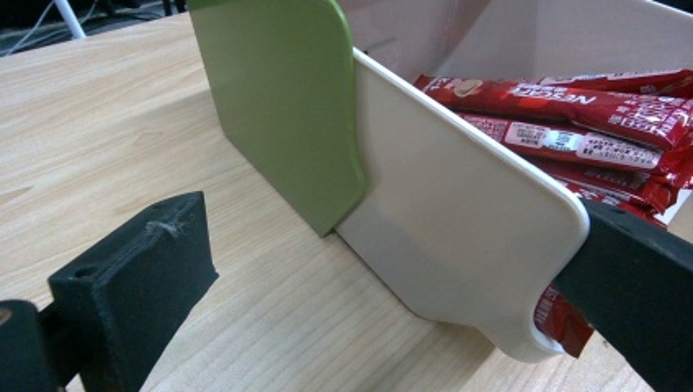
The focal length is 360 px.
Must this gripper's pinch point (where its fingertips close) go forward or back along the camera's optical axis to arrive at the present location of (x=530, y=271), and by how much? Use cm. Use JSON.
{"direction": "back", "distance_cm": 2.5}

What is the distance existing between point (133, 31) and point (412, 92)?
0.38 metres

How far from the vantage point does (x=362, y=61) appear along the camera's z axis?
108 millimetres

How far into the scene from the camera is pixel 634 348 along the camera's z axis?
6.4 cm

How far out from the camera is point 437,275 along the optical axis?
0.13 meters

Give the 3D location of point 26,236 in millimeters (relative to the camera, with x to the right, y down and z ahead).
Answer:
(-179, 22, 197)

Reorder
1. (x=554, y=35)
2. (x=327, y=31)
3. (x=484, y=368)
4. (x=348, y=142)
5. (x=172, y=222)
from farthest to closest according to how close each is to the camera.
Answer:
1. (x=554, y=35)
2. (x=484, y=368)
3. (x=348, y=142)
4. (x=327, y=31)
5. (x=172, y=222)

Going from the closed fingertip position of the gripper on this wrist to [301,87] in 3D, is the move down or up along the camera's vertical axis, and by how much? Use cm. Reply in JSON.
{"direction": "up", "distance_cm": 5.0}

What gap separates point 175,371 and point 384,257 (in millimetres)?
105

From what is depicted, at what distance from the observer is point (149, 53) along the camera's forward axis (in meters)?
0.33

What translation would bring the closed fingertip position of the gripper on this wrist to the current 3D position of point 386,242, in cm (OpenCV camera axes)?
(0.8, 1.3, 4.3)

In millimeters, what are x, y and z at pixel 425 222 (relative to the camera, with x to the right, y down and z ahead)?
(26, 9, 115)

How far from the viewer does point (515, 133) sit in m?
0.16

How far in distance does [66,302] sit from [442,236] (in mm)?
92

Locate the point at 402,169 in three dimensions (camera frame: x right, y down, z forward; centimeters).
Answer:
(1.7, -0.8, 10.9)

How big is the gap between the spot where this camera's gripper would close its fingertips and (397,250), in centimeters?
4.3

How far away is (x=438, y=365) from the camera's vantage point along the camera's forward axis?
0.16 metres

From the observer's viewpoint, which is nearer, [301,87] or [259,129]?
[301,87]

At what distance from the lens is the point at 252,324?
0.554 feet

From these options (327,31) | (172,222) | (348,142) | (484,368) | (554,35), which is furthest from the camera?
(554,35)

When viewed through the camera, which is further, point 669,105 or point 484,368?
point 484,368

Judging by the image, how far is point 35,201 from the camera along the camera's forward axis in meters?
0.21

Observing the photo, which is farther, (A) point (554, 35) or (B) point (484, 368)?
(A) point (554, 35)

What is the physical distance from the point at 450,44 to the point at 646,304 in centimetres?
20.2

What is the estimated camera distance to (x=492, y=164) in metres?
0.08

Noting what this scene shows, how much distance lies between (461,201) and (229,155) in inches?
7.40

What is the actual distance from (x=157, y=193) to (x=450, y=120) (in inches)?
7.77
